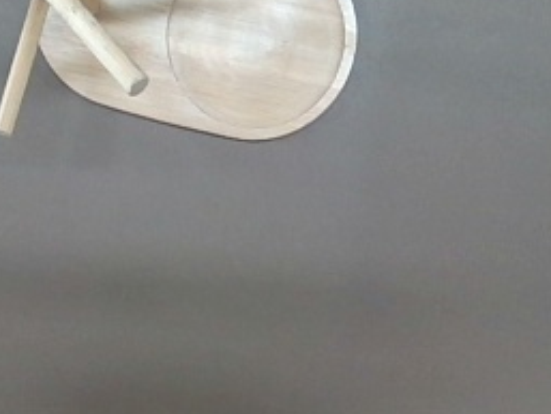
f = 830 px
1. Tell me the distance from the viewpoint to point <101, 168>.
572 mm
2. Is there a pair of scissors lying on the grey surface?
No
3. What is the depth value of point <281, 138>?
580 mm
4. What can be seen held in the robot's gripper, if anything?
Nothing visible
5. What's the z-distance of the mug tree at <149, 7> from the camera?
553 mm
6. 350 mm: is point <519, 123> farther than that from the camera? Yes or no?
Yes
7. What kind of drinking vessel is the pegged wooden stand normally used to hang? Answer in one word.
Mugs
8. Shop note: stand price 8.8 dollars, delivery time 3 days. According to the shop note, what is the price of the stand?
The stand's price is 8.8 dollars.
